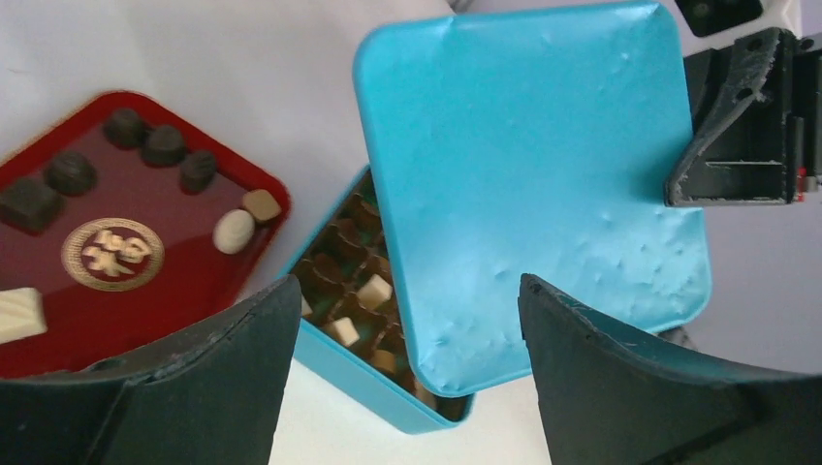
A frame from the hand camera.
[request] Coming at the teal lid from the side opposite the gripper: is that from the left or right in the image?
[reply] Right
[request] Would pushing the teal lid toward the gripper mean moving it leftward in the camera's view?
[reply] Yes
